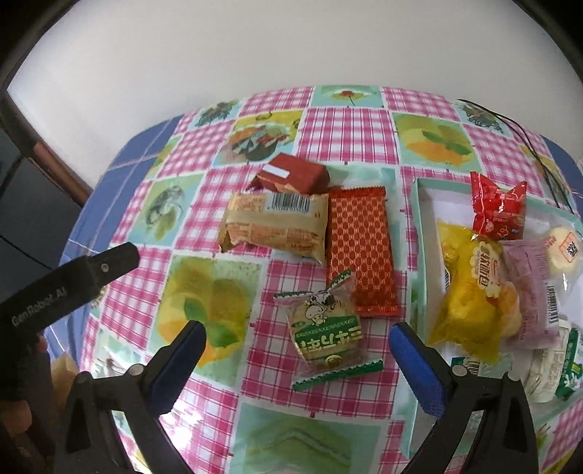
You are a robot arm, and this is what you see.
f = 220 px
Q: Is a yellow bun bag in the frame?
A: Yes
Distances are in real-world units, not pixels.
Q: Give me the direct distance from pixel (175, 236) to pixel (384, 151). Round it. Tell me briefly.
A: About 27 cm.
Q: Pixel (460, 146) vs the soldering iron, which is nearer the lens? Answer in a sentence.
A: This photo doesn't show any soldering iron.
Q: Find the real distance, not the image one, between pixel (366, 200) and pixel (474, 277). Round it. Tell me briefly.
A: Around 12 cm, point to point.
